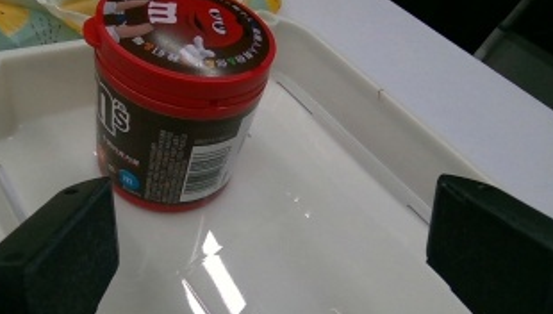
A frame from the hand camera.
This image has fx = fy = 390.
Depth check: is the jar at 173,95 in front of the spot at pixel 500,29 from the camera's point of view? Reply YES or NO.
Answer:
YES.
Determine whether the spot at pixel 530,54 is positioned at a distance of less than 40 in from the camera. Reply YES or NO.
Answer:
NO.
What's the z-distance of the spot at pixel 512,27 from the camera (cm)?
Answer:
153.9 cm.
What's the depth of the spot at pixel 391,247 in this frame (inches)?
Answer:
8.1 in.
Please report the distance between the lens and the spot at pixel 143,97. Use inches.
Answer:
4.8 in.
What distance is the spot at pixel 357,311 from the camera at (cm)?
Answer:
17.2 cm.
